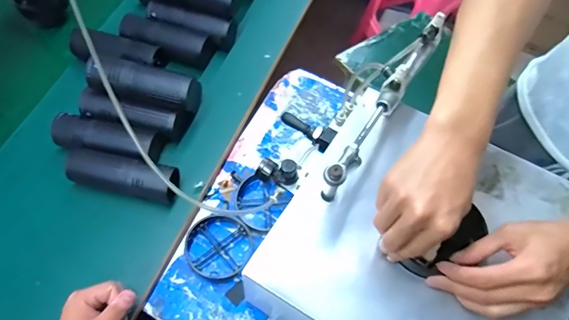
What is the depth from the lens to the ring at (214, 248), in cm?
58.9
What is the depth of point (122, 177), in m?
0.577
